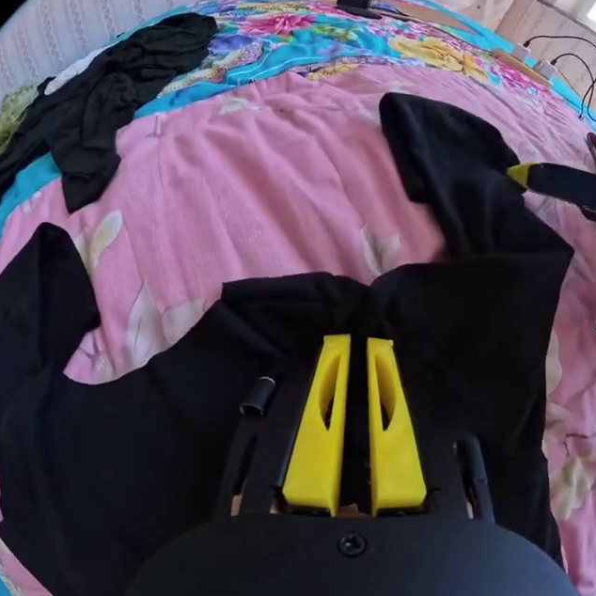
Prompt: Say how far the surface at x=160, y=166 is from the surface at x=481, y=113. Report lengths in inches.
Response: 15.3 in.

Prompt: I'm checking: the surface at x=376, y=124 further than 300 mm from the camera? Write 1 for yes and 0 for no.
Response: 0

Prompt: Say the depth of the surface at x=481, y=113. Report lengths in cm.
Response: 25.8 cm.

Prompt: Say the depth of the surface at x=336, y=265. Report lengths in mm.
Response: 184 mm.

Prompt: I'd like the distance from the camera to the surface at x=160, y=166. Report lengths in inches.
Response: 8.7 in.

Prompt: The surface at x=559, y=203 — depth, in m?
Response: 0.199 m.

